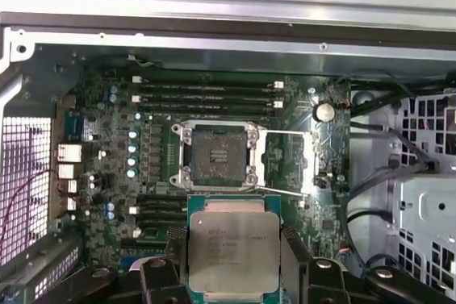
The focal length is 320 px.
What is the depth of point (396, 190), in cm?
27.5
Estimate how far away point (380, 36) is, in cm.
20.1
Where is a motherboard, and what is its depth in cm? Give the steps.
Position in the image: (170, 135)
Endpoints: (83, 166), (347, 172)
Apparent size = √((347 - 83)² + (172 - 166)²) = 264 px
Real size ≈ 28.6 cm
Depth = focal length × real size / apparent size = 320 × 28.6 / 264 = 34.7 cm
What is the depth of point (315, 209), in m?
0.35
